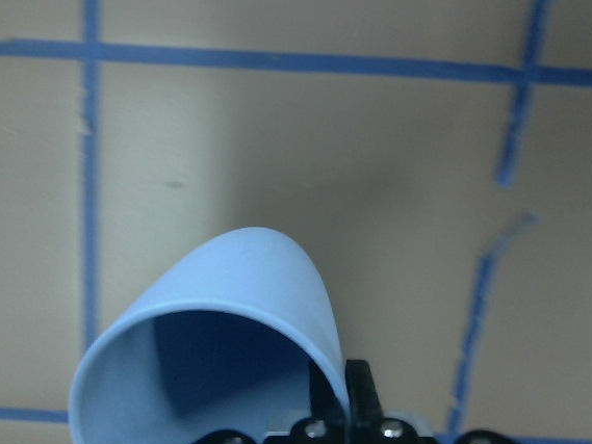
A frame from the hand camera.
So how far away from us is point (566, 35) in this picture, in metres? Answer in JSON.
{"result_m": 0.257}

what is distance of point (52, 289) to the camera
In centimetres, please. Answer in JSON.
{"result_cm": 30.2}

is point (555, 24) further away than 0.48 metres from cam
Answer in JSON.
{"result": false}

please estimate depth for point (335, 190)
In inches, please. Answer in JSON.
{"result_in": 11.1}

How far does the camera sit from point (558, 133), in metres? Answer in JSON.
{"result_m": 0.270}

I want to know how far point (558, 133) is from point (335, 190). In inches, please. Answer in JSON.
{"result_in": 5.1}

